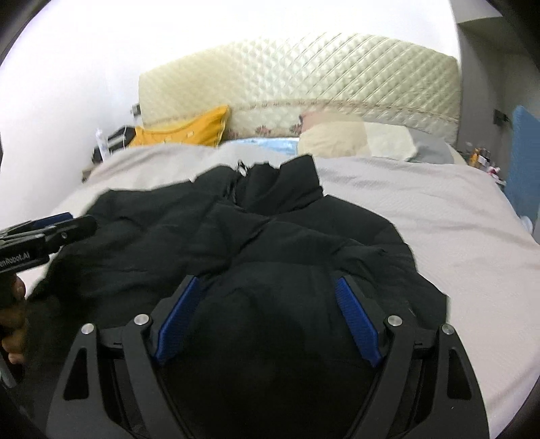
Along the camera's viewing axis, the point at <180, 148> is 69 centimetres out.
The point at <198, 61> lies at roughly 77 centimetres from the camera.
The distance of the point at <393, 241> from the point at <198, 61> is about 111 centimetres.
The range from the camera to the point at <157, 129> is 96 centimetres.
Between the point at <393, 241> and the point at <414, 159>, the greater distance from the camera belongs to the point at <414, 159>.
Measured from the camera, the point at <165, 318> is 7 centimetres away.
